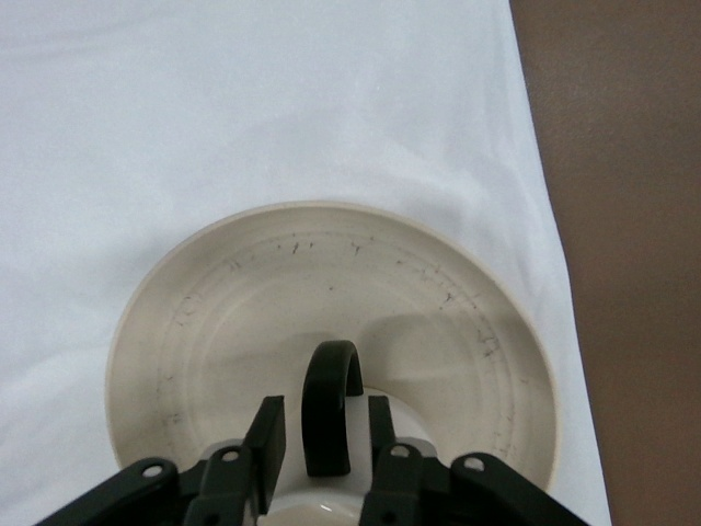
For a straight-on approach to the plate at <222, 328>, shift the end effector 6 centimeters left and 2 centimeters up.
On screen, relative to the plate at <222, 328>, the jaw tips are lower.
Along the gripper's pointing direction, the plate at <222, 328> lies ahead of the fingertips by 7 centimeters.
